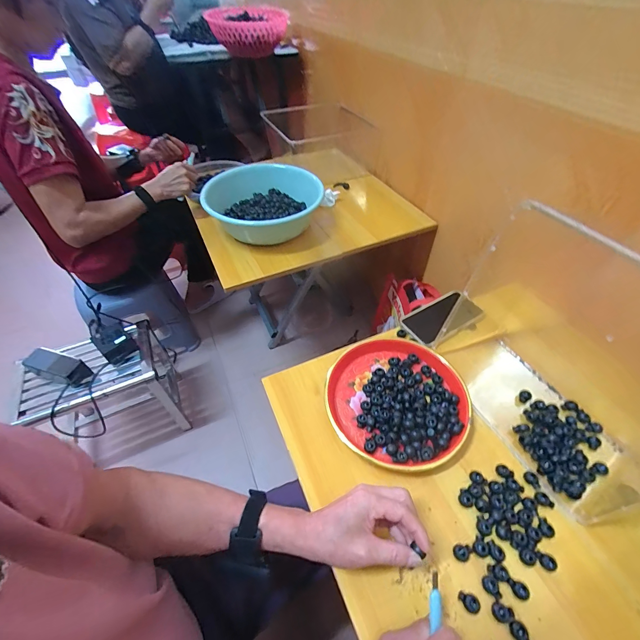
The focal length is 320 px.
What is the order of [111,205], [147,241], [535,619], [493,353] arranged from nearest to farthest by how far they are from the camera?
1. [535,619]
2. [493,353]
3. [111,205]
4. [147,241]

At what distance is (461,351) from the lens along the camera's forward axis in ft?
1.90

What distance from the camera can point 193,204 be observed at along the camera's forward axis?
34.61 inches

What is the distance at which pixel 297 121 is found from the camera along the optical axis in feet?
3.60

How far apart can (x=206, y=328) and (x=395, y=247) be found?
786 millimetres

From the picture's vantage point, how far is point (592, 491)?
0.41 meters

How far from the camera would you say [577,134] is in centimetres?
51.3

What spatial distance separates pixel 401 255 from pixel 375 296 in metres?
0.19

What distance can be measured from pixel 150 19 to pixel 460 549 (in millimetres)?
1666

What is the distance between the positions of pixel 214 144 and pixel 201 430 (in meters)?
1.20

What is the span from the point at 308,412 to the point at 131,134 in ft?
4.73

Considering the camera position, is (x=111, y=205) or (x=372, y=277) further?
(x=372, y=277)

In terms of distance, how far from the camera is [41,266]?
5.840 feet

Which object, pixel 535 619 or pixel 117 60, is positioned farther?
pixel 117 60

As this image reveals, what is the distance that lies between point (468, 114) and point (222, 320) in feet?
3.40

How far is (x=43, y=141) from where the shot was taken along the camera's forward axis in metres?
0.59

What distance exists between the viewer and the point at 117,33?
117.2 centimetres

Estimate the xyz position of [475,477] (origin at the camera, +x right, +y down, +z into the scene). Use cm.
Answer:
(21.2, 21.4, 43.2)

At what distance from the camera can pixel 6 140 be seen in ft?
1.91

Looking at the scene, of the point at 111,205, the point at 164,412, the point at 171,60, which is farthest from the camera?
the point at 171,60

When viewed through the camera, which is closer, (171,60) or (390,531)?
(390,531)

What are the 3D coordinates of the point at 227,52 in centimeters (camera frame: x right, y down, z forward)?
(-33.1, -95.1, 112.7)

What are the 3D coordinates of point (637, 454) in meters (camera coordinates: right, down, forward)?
(0.454, 0.192, 0.452)
